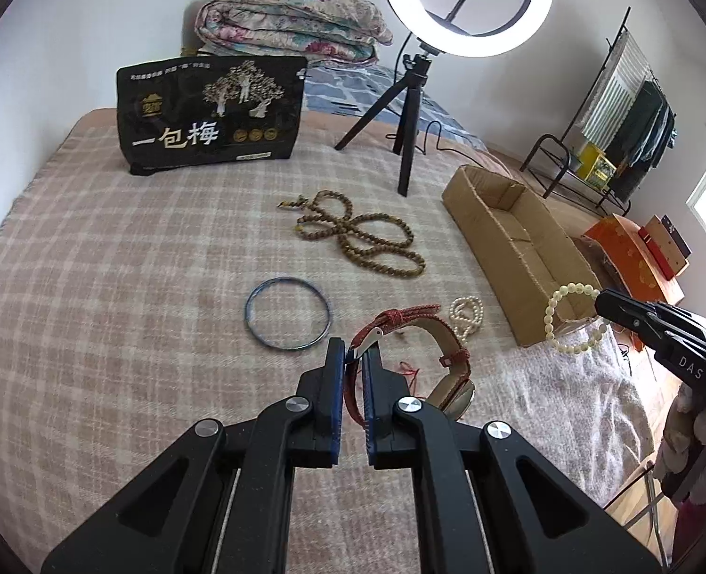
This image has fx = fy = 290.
Which is nearer in depth, the surface at (504, 321) or the surface at (251, 269)? Return JSON. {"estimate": "surface at (251, 269)"}
is the surface at (588, 208) nearer to camera compared to the surface at (361, 325)
Return JSON. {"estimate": false}
Tell me if the surface at (409, 414) is beyond 3.9 cm from the camera. Return JSON. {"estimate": true}
how far away is the surface at (266, 203) from the surface at (504, 321)
(Unit: cm) Return JSON. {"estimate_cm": 29.8}
Report the point-to-point distance between the surface at (409, 414) and the surface at (588, 208). (Unit: cm) Return JSON. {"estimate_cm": 295.6}
Measure the straight-line distance from the surface at (361, 325) to the surface at (251, 269). (Unit: cm) Return JSON. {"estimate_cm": 10.9}
